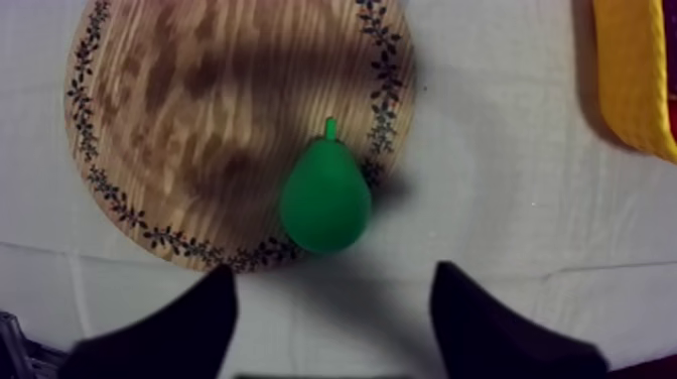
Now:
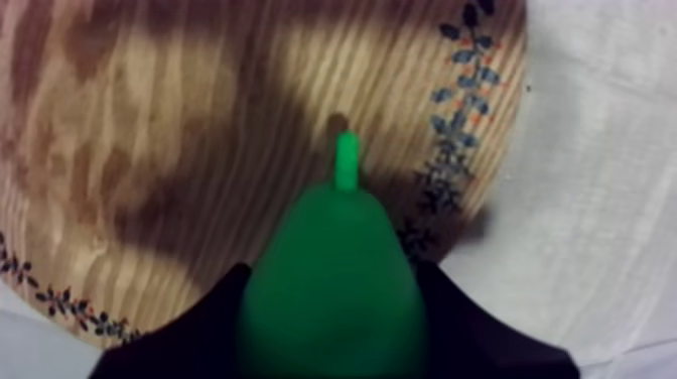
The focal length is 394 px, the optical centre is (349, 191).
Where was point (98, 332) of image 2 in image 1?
[186, 254]
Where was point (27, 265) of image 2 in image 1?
[141, 213]
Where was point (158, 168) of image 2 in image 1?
[238, 144]
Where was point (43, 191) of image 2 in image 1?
[161, 163]
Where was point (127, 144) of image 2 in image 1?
[220, 132]
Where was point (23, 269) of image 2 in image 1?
[138, 216]
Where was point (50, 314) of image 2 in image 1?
[152, 247]
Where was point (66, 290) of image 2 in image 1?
[168, 226]
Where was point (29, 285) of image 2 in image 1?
[140, 227]
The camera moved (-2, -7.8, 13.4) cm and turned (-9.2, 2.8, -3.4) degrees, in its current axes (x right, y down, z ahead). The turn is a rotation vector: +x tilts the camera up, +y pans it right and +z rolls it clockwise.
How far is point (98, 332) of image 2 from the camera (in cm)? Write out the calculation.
In image 1: (186, 254)
Lens distortion: too large to triangulate
Depth ≈ 16.4 cm
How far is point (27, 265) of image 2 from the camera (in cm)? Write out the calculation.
In image 1: (141, 213)
Lens distortion: too large to triangulate
Depth ≈ 15.1 cm
